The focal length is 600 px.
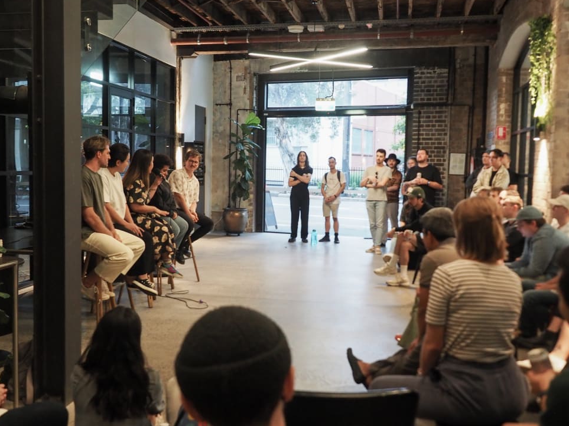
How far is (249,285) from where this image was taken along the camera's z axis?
22.0 ft

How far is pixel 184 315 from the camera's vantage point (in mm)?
5345

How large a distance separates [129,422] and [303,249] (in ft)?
25.3

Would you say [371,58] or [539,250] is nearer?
[539,250]

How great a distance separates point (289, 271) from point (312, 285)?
3.05 ft

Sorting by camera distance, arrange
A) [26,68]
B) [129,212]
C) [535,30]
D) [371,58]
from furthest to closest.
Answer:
1. [371,58]
2. [535,30]
3. [129,212]
4. [26,68]

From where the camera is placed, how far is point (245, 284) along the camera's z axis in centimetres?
677

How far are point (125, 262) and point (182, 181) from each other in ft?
8.29

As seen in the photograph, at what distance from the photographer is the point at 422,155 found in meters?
9.63

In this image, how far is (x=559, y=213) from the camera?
4373mm

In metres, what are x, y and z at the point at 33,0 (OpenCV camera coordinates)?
(-1.31, -1.10, 3.12)

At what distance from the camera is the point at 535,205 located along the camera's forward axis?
699cm

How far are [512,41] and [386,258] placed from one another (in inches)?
138

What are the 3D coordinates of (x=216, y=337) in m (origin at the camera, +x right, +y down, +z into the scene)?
(-0.11, 0.20, 0.97)

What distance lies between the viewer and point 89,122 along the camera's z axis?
7852 millimetres

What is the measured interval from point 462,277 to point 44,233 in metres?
2.16

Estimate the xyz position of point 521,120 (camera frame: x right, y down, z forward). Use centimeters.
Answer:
(340, -133, 873)

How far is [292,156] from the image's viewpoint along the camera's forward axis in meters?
12.5

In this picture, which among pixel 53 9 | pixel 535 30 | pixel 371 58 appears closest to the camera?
pixel 53 9

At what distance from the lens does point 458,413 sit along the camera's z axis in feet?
7.23

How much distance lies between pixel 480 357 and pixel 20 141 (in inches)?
217

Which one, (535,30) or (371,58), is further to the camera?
(371,58)

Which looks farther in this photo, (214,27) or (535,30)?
(214,27)
